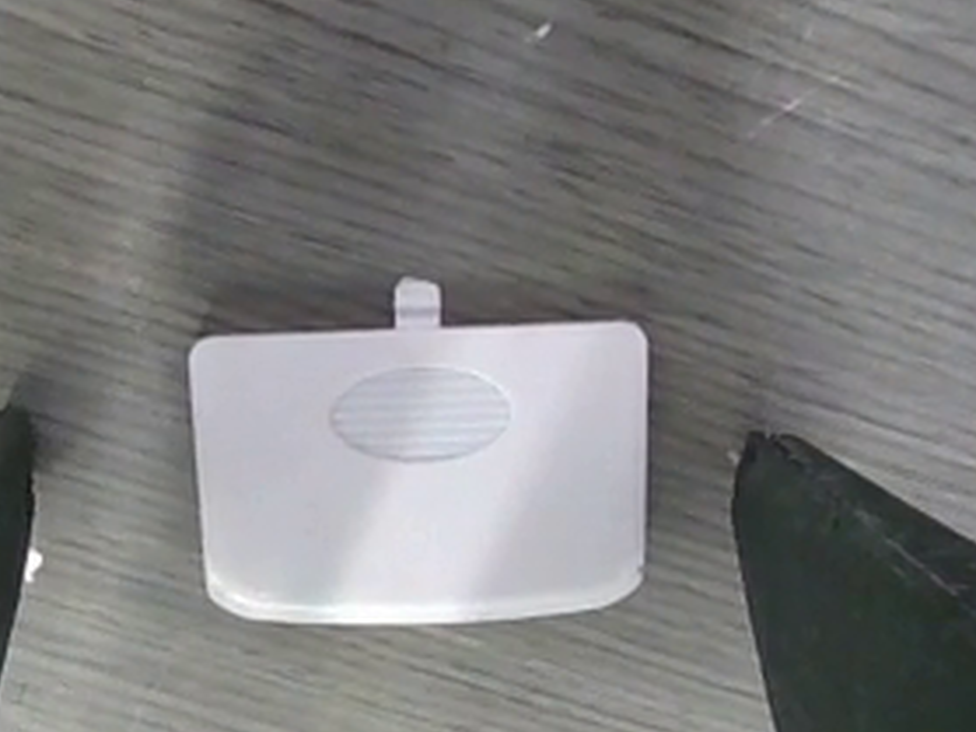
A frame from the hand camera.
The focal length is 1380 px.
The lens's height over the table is 136 mm.
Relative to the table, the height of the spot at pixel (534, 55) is 0 mm.
